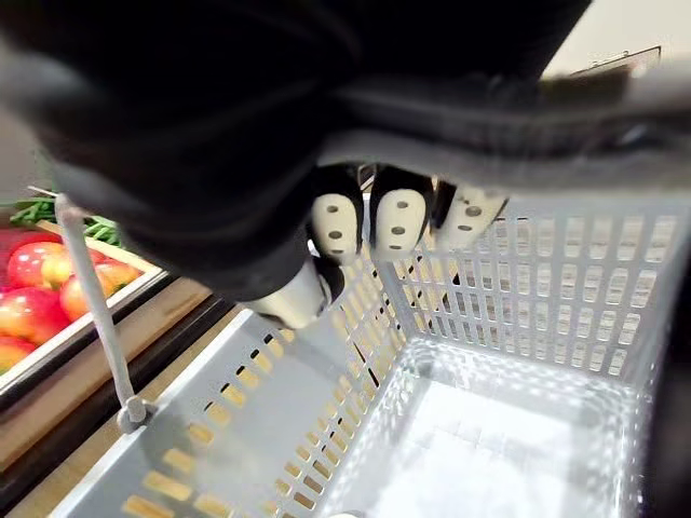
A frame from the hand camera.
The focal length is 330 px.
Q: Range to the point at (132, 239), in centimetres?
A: 6
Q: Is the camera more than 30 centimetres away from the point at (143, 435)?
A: no
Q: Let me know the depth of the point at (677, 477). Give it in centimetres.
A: 16
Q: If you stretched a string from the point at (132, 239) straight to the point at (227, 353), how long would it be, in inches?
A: 5
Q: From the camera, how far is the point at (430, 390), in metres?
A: 0.33
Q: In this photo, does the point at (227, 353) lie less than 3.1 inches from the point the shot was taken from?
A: no
